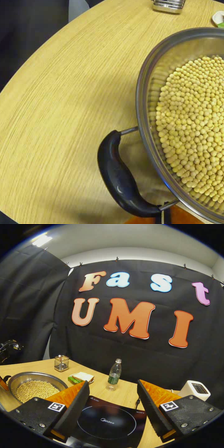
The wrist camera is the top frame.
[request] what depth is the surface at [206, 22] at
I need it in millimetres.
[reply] 300 millimetres.
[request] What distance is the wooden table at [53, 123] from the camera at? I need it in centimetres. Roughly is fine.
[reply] 21 centimetres.
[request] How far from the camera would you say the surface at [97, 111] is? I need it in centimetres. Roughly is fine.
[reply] 21 centimetres.
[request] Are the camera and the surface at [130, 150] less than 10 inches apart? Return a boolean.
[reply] True
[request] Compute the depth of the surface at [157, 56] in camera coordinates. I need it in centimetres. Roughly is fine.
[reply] 16 centimetres.
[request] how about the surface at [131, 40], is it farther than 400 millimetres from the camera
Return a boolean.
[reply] False
